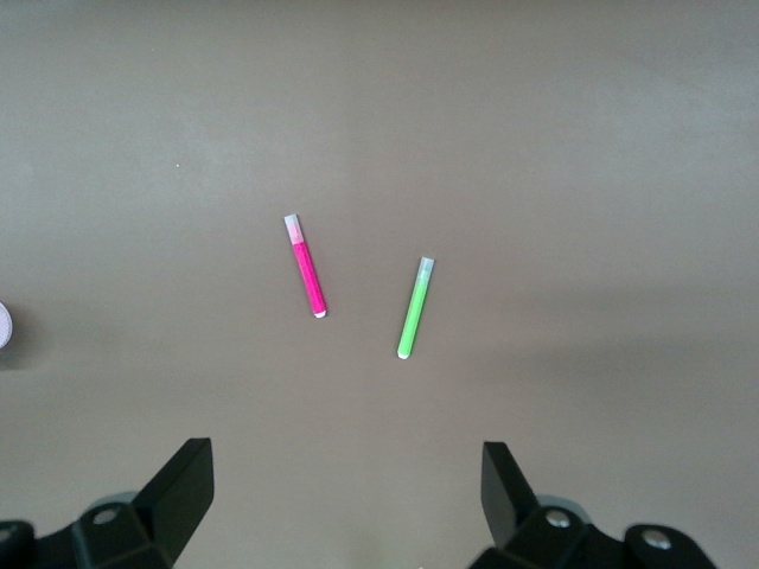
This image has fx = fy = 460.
[request] If we only count the gripper's forward direction, how far is the green pen seen at x=425, y=267 from the fingertips (cm)?
[reply] Only counting the approach direction, the green pen seen at x=425, y=267 is forward of the fingertip plane by 40.8 centimetres.
[request] In which lateral direction, left or right, does the pink pen seen at x=293, y=228 sit relative to the gripper?
[reply] The pink pen seen at x=293, y=228 lies to the gripper's left.
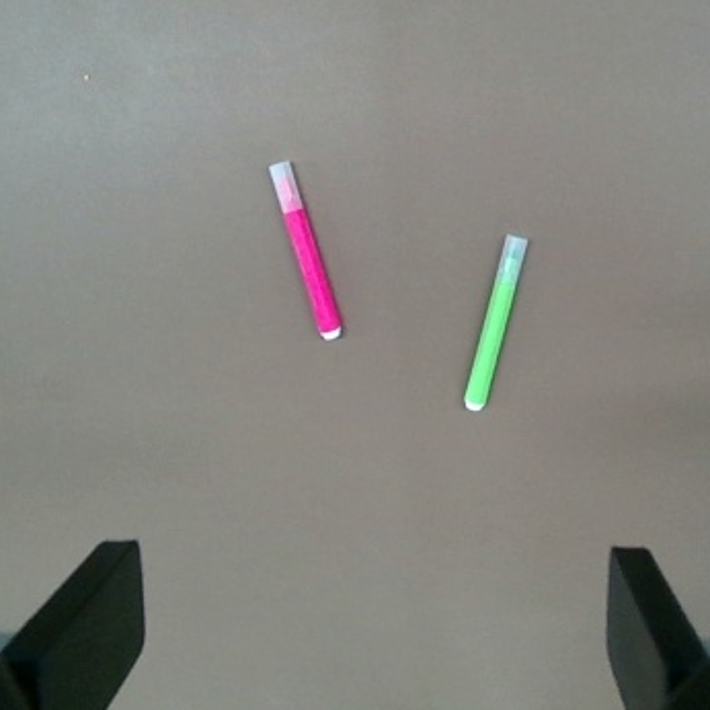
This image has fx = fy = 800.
[request] If we only count the gripper's forward direction, how far is the green pen seen at x=516, y=245 from the fingertips (cm)?
[reply] Only counting the approach direction, the green pen seen at x=516, y=245 is forward of the fingertip plane by 40.9 centimetres.
[request] In which lateral direction, left or right, does the pink pen seen at x=282, y=173 sit relative to the gripper?
[reply] The pink pen seen at x=282, y=173 lies to the gripper's left.
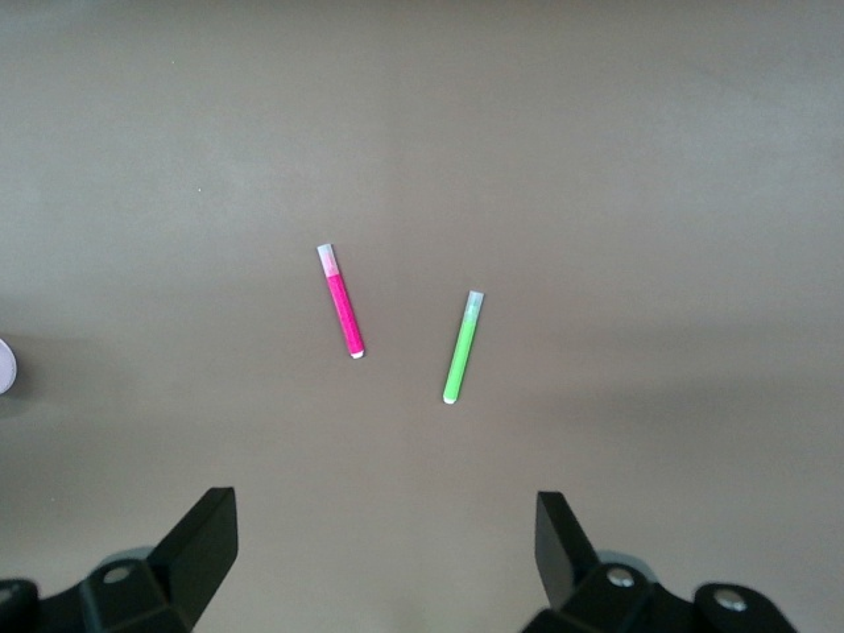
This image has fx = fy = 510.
[request] If we only count the gripper's forward direction, how far is the green pen seen at x=476, y=297 from the fingertips (cm)?
[reply] Only counting the approach direction, the green pen seen at x=476, y=297 is forward of the fingertip plane by 40.9 centimetres.
[request] In which lateral direction, left or right, does the pink pen seen at x=326, y=253 sit relative to the gripper?
[reply] The pink pen seen at x=326, y=253 lies to the gripper's left.
